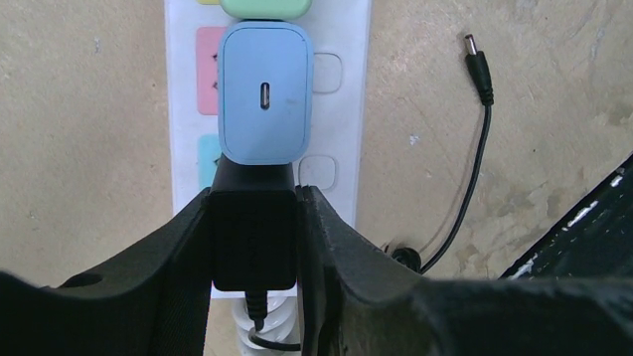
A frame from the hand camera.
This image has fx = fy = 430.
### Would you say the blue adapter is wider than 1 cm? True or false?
True.

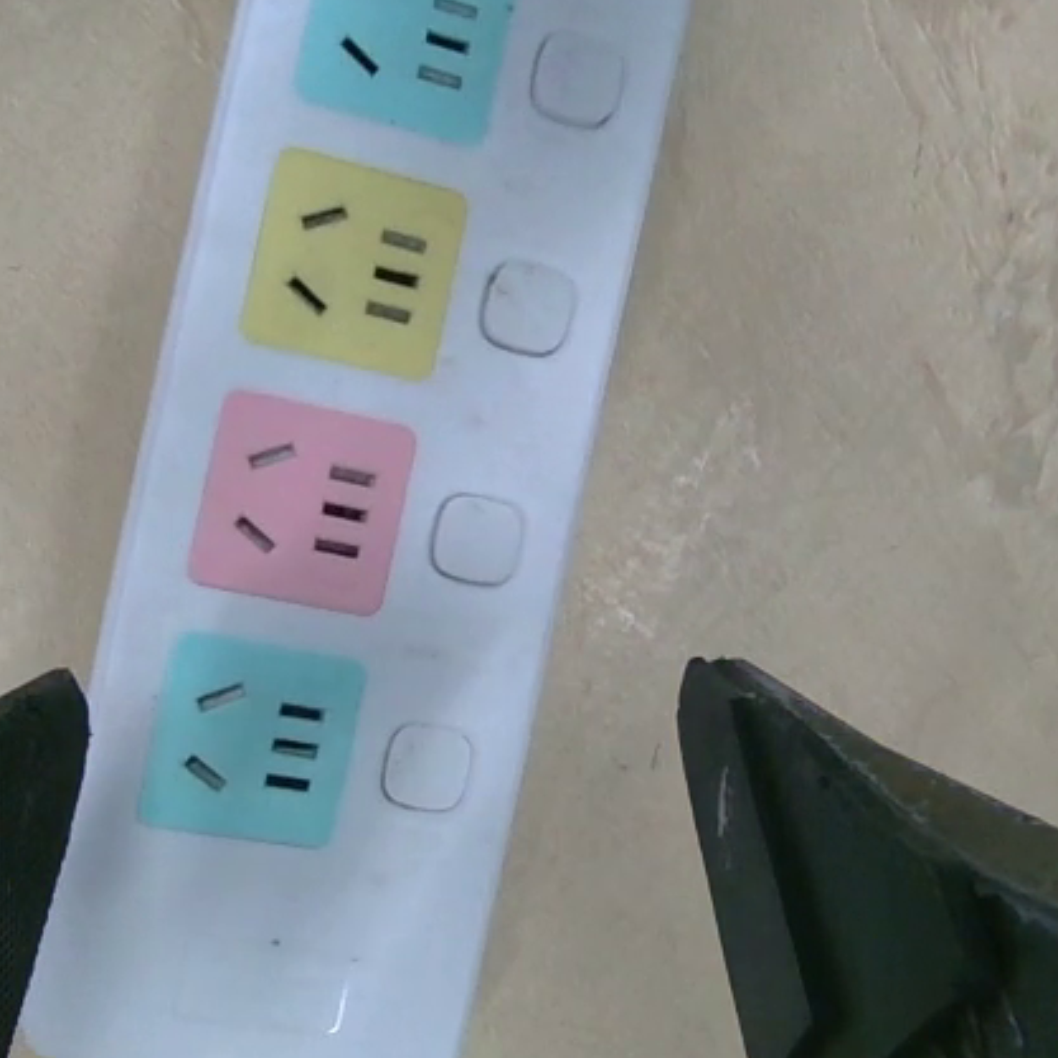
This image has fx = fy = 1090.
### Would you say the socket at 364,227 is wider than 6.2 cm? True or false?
False.

